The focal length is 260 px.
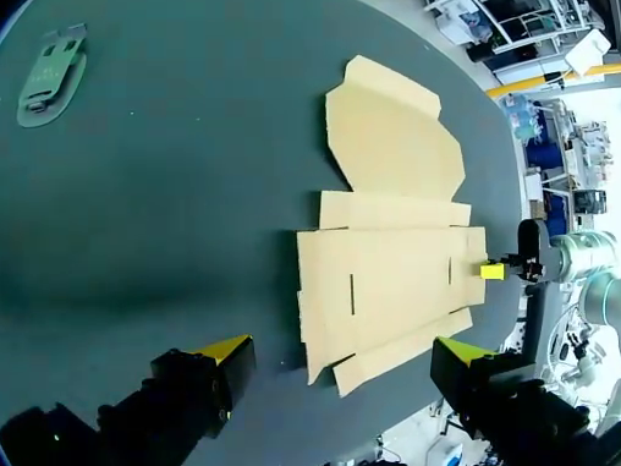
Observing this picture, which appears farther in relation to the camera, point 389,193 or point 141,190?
point 389,193

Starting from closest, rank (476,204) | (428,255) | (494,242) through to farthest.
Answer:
(428,255)
(476,204)
(494,242)

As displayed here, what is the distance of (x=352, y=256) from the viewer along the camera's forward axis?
0.860 feet

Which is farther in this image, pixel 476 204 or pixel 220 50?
pixel 476 204

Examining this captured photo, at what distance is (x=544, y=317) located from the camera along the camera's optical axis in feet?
2.83

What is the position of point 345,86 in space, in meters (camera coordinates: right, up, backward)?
(0.035, 0.172, -0.266)

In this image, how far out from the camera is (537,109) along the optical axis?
253.3 cm

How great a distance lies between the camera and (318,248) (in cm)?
24.1

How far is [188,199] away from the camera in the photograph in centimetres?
19.2

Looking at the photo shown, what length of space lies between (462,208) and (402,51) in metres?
0.28

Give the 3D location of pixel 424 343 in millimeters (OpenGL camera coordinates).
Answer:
(161, -158, -319)

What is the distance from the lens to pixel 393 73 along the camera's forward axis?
1.008 feet

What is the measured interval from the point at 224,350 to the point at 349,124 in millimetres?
250

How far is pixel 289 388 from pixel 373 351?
11.0 centimetres

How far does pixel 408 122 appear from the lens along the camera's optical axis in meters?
0.32

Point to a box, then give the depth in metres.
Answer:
(379,281), 0.280 metres

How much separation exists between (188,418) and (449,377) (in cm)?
10.2

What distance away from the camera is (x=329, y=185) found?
0.26m
